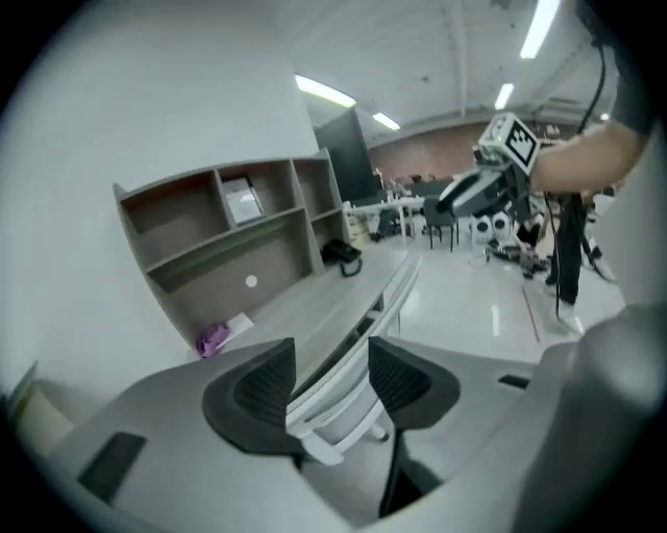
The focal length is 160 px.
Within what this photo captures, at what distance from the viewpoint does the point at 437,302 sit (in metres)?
1.264

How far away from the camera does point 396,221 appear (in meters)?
3.255

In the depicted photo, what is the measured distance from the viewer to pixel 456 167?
10.130 ft

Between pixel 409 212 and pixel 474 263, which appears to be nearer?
pixel 474 263

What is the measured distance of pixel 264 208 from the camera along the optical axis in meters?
0.649

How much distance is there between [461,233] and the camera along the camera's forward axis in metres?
2.391

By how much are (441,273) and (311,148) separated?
1.807 m

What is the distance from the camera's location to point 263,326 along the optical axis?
0.530 m

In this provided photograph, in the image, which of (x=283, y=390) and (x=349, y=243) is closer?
(x=283, y=390)

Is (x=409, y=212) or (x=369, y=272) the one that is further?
(x=409, y=212)

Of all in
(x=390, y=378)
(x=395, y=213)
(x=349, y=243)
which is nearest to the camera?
(x=390, y=378)

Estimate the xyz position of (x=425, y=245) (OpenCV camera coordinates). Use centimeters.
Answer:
(157.8, -33.2, 236.4)

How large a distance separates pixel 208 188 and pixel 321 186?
58.1cm

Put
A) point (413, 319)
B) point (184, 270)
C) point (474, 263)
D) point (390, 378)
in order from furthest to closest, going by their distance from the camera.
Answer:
point (474, 263) → point (413, 319) → point (184, 270) → point (390, 378)

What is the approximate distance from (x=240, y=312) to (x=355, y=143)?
1.332m

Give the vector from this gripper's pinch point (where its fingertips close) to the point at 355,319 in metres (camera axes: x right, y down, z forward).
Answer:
(0.069, 0.111, 0.349)

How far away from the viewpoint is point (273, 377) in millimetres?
68

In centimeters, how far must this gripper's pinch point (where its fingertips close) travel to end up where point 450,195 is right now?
30.2

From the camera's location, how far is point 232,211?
0.532 m

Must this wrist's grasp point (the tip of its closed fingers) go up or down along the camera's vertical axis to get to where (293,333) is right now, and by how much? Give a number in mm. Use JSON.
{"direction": "down", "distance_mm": 163}

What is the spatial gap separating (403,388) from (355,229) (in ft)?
10.876

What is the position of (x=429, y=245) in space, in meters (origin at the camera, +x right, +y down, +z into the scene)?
(1.640, -0.330, 2.333)

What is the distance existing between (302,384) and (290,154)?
951 millimetres

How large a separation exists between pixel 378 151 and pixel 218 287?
5.420 meters

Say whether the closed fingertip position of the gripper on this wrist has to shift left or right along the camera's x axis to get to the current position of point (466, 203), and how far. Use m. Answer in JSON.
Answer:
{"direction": "right", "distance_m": 0.196}

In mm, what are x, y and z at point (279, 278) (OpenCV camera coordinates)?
(-248, 66, 749)

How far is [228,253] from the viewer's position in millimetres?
570
